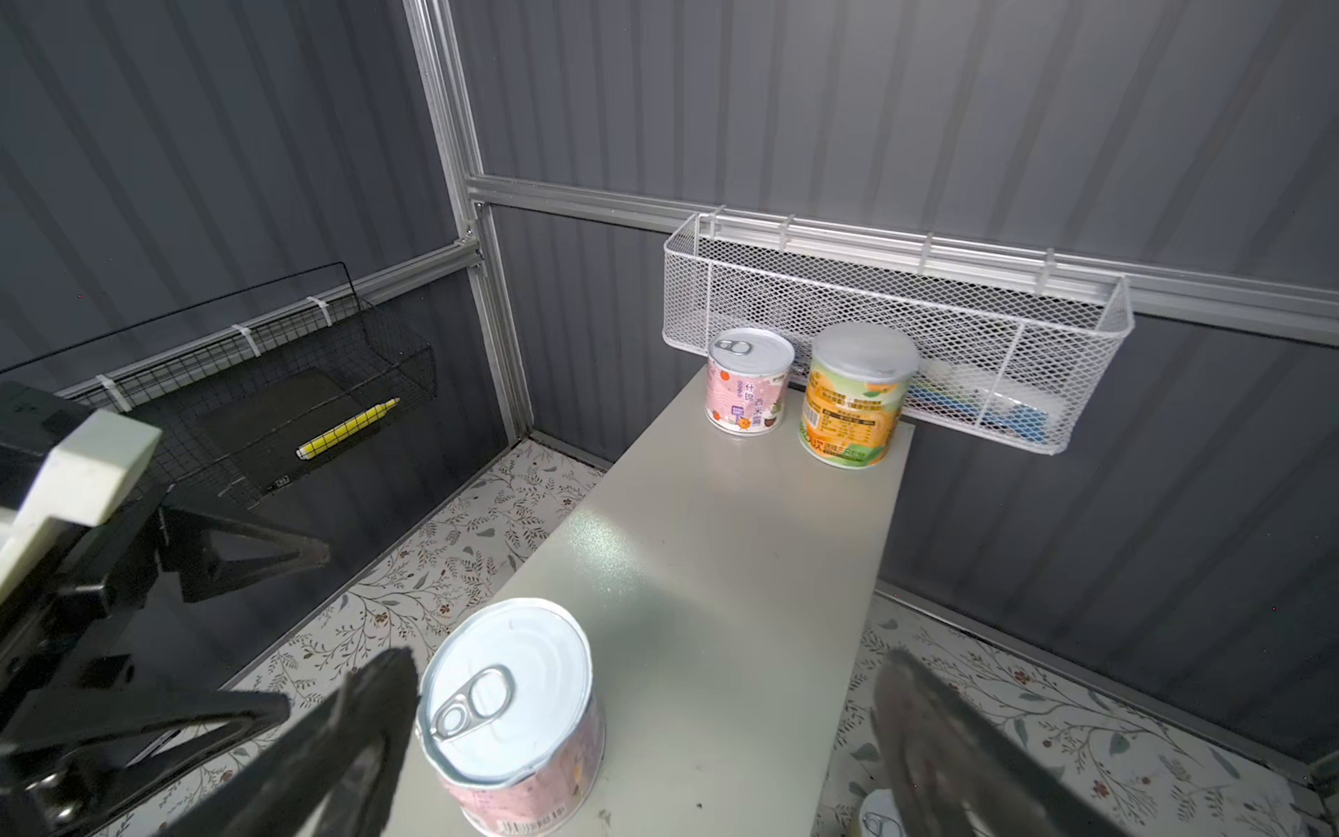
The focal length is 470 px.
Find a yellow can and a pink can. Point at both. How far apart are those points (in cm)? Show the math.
Yellow can: at (867, 358), depth ≈ 34.6 cm
Pink can: at (750, 356), depth ≈ 40.8 cm
Difference across the image ≈ 7.3 cm
Depth difference = 40.8 - 34.6 = 6.2 cm
Total distance = sqrt(difference across the image^2 + depth difference^2) = sqrt(7.3^2 + 6.2^2) = 9.6 cm
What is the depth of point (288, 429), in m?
0.543
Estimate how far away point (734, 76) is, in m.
0.500
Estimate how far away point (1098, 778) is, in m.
0.507
